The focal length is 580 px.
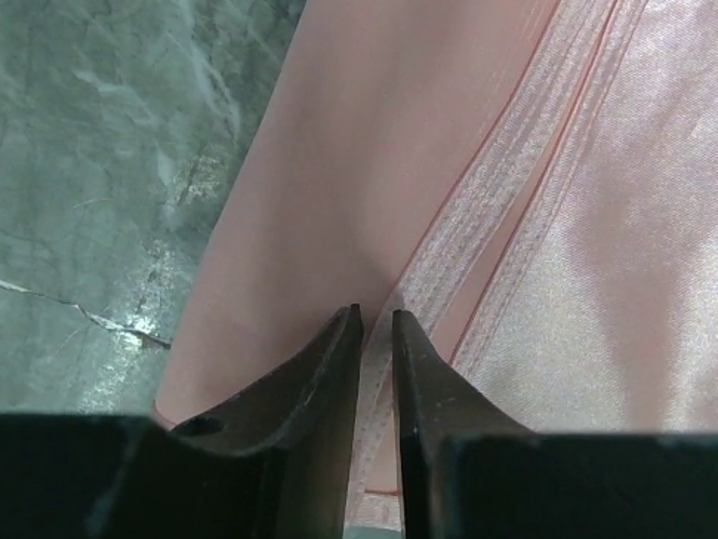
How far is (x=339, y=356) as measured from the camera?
0.112 meters

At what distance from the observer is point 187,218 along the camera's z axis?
0.145 meters

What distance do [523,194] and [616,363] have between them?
0.190 feet

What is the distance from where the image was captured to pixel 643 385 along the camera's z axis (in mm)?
165

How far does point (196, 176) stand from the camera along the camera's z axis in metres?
0.142

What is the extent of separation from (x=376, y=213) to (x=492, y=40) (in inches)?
2.03

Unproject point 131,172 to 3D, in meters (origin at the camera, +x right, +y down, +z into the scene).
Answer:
(-0.054, -0.023, 0.140)

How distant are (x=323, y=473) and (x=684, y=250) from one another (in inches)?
4.85

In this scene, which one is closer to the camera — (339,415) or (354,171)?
(339,415)

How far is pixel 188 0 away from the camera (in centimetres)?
13.3

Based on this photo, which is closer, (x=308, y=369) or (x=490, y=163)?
(x=308, y=369)

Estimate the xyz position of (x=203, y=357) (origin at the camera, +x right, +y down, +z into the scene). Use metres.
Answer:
(-0.039, 0.022, 0.151)

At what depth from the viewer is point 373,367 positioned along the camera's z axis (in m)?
0.155

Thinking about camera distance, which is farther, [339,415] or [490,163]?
[490,163]

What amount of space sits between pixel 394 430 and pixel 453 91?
0.091m

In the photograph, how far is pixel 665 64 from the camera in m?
0.145

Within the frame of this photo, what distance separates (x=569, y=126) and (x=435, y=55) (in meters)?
0.039

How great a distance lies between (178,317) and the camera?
5.93 inches

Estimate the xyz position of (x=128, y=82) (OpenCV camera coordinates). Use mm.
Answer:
(-53, -43, 135)

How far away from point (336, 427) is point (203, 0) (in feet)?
0.325

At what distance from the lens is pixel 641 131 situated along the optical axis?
5.85 inches
